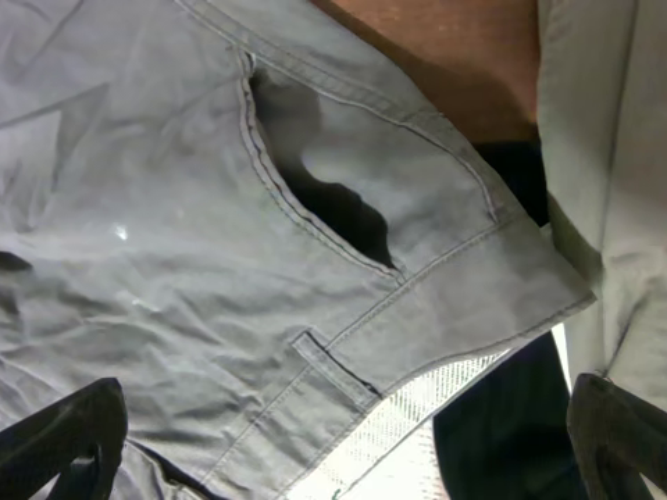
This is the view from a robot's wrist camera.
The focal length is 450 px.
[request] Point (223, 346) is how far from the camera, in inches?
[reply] It's 9.4 in away.
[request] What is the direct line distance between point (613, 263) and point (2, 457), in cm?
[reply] Around 18.1 cm, point to point.
